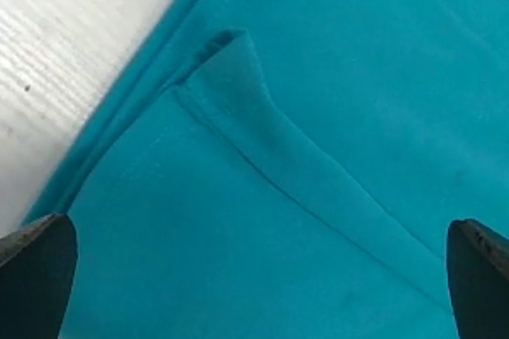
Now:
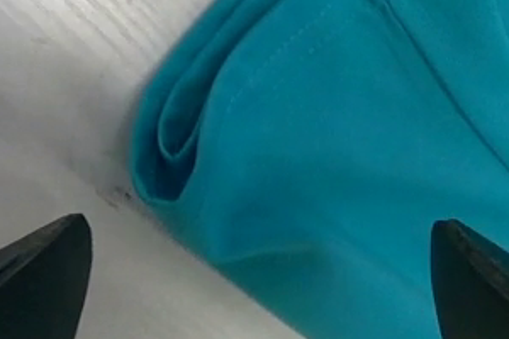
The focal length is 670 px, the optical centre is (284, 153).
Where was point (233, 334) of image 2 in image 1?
out of view
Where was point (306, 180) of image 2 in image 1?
out of view
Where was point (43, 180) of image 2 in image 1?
out of view
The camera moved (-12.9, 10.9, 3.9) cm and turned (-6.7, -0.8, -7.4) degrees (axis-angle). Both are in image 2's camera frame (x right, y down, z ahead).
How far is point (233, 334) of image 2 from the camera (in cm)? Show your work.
Match in image 1: out of view, so can't triangulate
Estimated depth ~ 20.7 cm
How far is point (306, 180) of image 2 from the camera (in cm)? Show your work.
Match in image 1: out of view, so can't triangulate
Estimated depth ~ 19.9 cm
